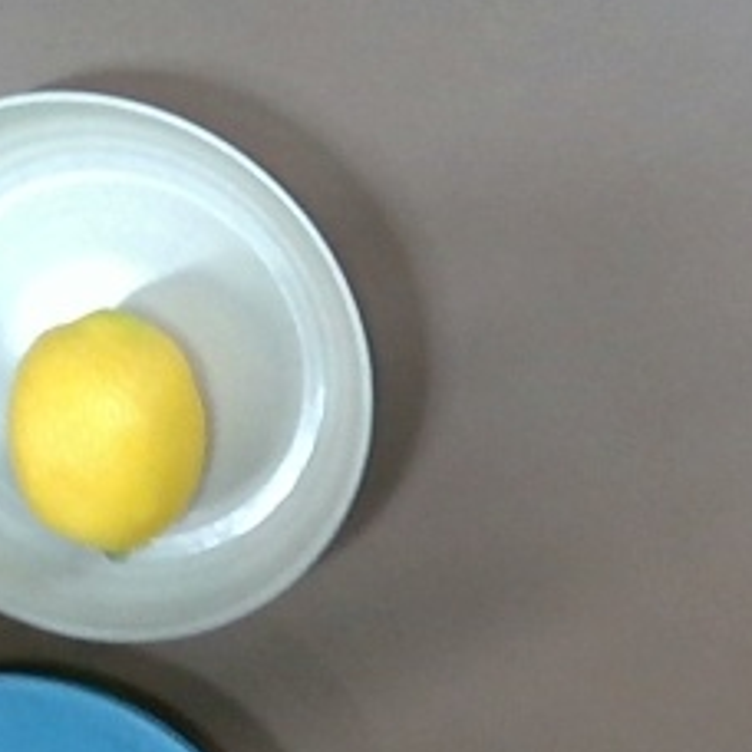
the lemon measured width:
6.3 cm
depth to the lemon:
40.4 cm
